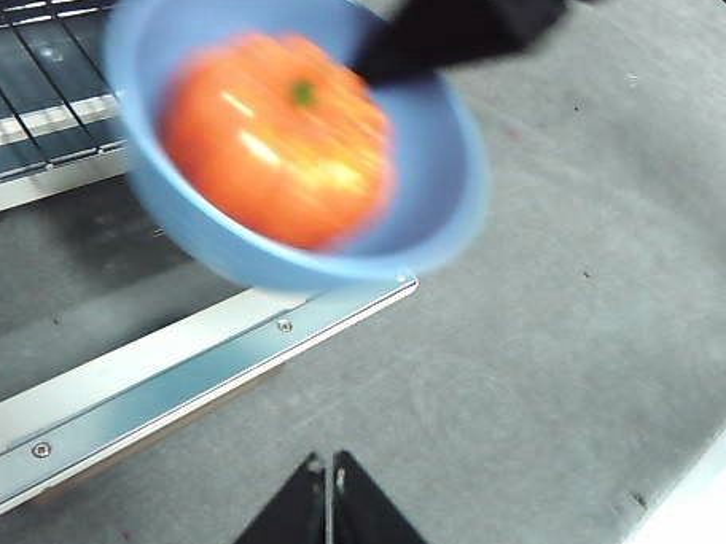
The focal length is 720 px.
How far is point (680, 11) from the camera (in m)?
0.80
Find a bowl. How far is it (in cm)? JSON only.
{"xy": [446, 221], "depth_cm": 27.1}
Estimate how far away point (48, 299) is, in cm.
36.2
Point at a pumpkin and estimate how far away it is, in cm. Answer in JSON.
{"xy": [279, 134], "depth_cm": 24.7}
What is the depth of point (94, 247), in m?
0.39
